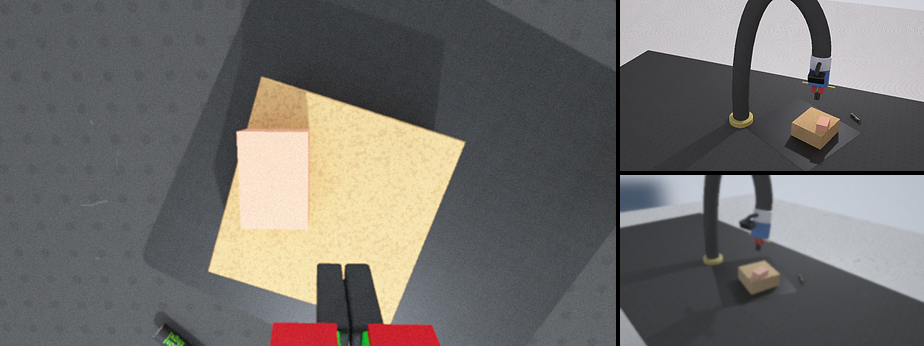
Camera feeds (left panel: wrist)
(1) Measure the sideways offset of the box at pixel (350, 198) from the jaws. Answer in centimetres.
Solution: Approximately 1.3 centimetres to the right.
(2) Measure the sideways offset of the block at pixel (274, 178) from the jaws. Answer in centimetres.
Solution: Approximately 3.0 centimetres to the left.
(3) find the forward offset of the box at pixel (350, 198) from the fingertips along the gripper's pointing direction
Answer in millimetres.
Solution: 91 millimetres ahead.
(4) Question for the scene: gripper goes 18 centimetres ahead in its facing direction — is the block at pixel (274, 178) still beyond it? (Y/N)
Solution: N.
